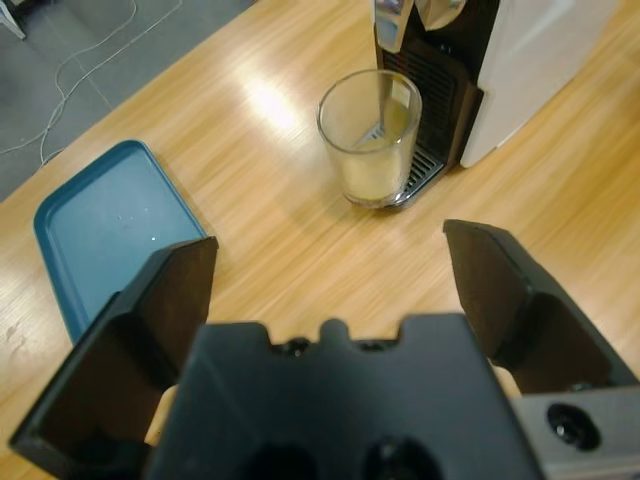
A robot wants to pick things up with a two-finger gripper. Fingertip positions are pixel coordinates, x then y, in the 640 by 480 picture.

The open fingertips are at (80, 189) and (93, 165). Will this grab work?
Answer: No

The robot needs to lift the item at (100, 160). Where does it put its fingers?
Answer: [[99, 153], [106, 177]]

